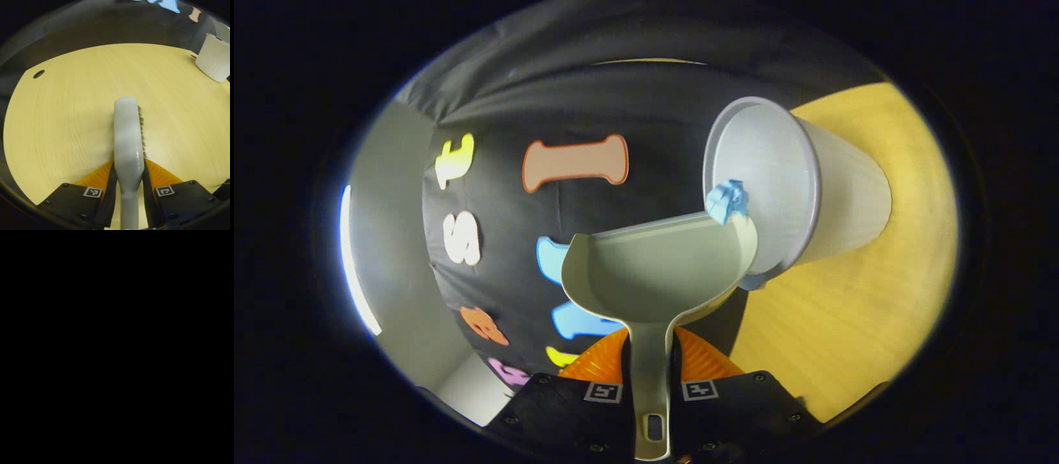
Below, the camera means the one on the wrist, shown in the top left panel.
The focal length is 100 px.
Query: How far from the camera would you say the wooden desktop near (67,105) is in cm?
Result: 26.7
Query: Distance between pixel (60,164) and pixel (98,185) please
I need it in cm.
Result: 16.3
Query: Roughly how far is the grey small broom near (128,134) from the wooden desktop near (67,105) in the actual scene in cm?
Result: 21.1
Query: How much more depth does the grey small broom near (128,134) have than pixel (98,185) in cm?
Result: 5.9
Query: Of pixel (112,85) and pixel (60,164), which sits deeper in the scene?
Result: pixel (112,85)
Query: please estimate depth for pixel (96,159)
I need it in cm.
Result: 19.2
